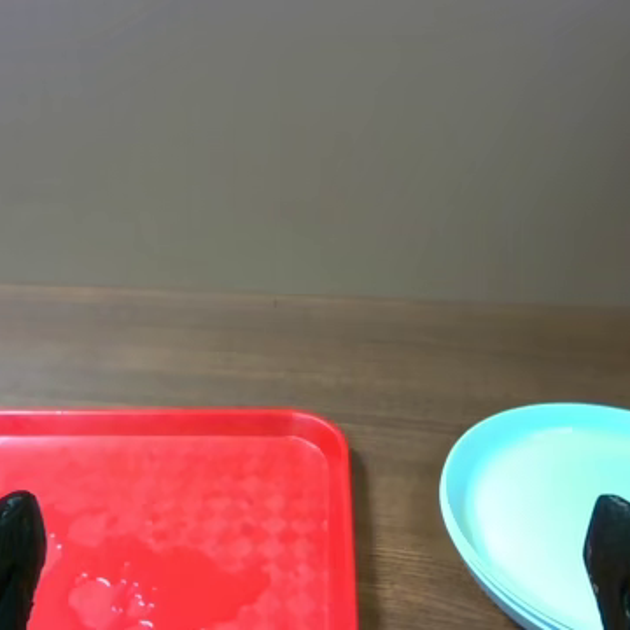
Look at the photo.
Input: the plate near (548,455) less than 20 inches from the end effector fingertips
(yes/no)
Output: Yes
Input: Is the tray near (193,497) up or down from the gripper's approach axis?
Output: In gripper coordinates, pointing straight at the tray near (193,497) requires the gripper to move down.
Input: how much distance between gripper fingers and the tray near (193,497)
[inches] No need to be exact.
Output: The distance from the fingertips to the tray is 11 inches.
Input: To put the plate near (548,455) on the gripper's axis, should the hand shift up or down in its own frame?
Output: In gripper coordinates, the vertical direction toward the plate near (548,455) is down.
